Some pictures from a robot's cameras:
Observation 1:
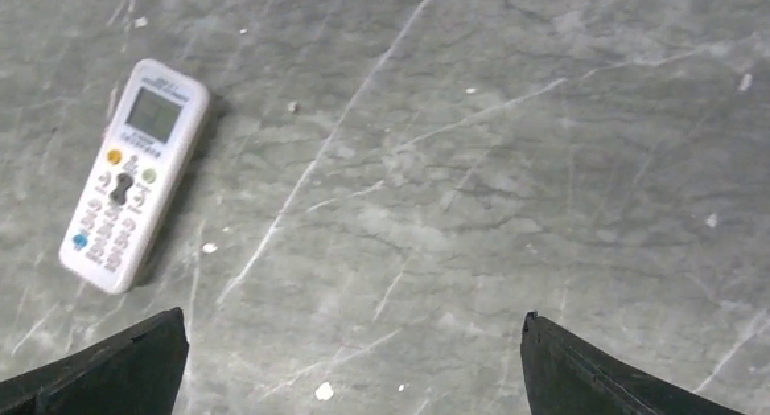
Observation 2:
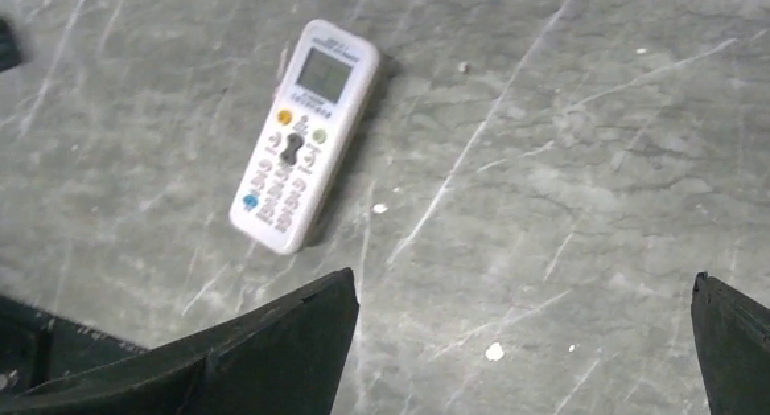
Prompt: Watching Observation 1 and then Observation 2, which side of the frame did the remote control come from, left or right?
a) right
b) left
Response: b

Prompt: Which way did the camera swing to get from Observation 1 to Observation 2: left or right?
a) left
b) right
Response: a

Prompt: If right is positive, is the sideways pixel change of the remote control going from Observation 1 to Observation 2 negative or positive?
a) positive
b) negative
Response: a

